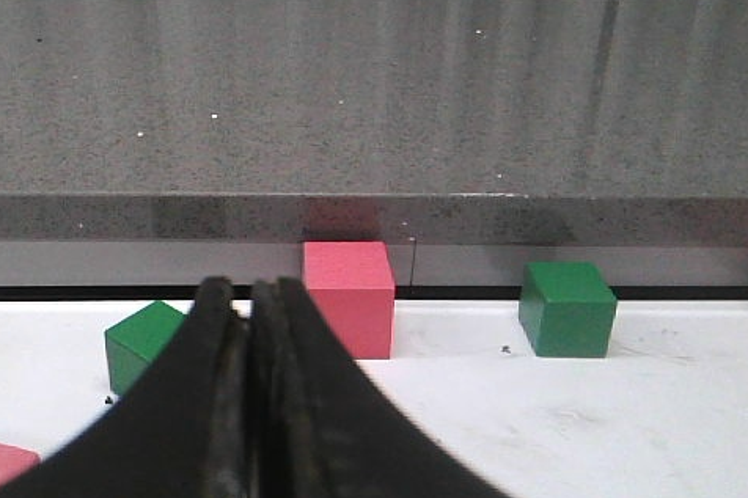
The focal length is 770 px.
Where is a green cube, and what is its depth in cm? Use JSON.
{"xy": [568, 303], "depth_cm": 52.2}
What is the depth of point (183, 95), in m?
0.750
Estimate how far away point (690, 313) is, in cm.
58.5
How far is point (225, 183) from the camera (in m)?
0.582
